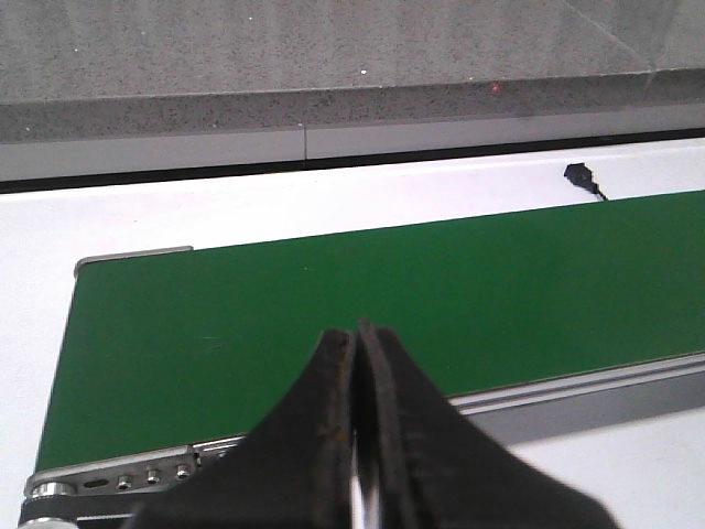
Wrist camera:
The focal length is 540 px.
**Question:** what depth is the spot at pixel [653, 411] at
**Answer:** ~37.6 cm

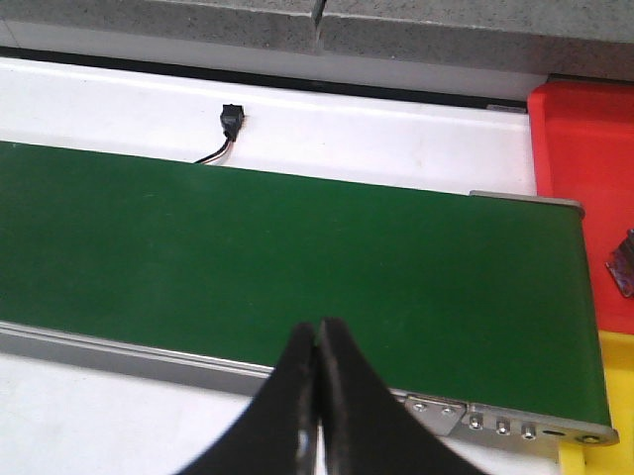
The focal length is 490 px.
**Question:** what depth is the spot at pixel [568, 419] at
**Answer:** ~26.5 cm

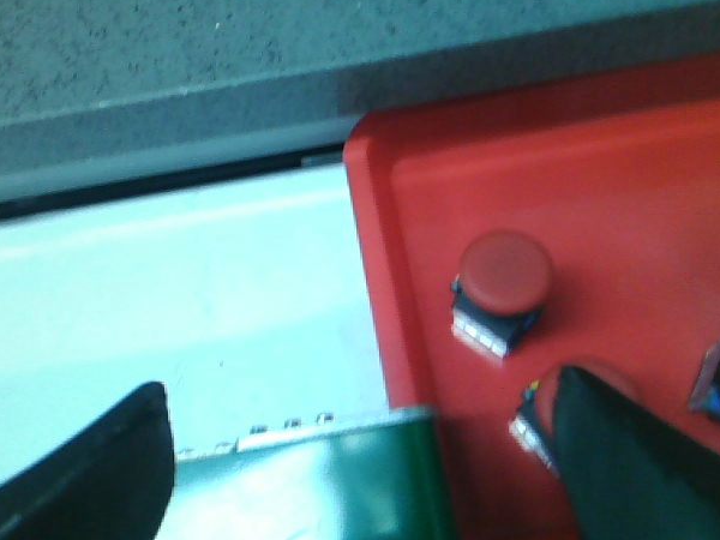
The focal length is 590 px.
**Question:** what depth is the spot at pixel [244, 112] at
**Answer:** ~29.3 cm

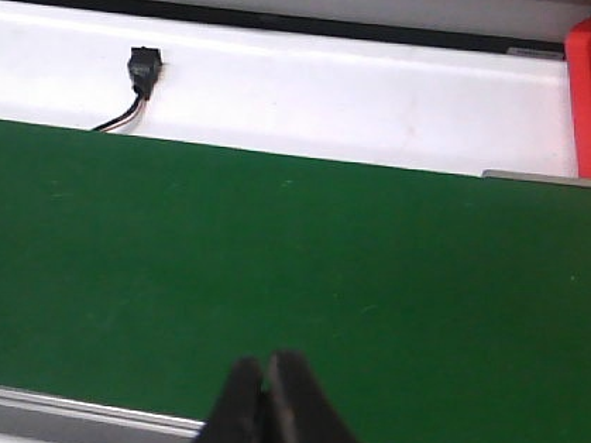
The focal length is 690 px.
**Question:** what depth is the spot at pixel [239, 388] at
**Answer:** ~9.8 cm

